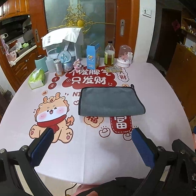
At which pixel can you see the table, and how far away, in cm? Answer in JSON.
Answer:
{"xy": [160, 90], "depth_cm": 52.5}

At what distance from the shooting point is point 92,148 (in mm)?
299

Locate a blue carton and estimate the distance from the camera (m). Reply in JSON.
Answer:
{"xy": [93, 56], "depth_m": 0.570}

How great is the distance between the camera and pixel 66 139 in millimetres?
316

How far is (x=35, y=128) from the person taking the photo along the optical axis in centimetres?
33.3

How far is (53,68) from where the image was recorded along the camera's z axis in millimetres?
611

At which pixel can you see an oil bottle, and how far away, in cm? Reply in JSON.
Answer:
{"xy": [109, 55], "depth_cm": 60.9}

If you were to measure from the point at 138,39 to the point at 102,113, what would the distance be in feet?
2.453

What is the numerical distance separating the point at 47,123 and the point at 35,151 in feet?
1.125

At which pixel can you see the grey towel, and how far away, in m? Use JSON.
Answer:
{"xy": [111, 101], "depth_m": 0.433}

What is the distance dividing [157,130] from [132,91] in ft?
0.804

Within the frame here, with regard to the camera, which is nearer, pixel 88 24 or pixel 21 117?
pixel 21 117

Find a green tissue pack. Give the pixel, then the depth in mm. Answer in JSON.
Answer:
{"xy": [36, 78], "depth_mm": 489}

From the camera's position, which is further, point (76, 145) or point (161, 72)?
point (161, 72)

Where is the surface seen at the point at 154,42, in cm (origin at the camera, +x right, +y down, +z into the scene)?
(204.3, -195.6, 239.9)

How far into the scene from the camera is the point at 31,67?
1.456 meters

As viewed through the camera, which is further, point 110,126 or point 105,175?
point 110,126

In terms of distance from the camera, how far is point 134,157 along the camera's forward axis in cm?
27.2

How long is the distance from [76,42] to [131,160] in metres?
0.782

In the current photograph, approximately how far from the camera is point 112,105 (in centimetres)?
41.6

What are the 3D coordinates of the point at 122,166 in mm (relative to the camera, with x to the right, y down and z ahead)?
(90, 237, 253)

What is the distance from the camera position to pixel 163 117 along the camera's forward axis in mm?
386
